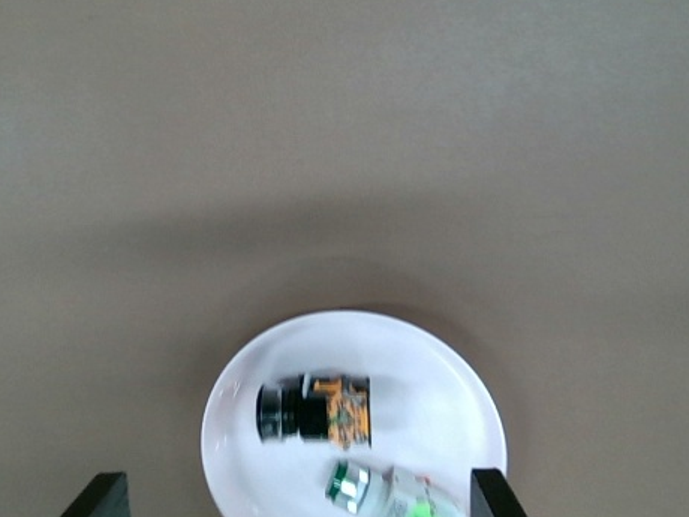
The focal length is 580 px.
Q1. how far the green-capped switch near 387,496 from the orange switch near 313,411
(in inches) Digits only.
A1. 2.8

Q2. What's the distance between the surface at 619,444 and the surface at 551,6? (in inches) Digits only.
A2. 10.0

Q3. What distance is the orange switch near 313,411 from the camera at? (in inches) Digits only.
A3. 13.1

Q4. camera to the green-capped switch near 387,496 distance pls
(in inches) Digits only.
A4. 13.6

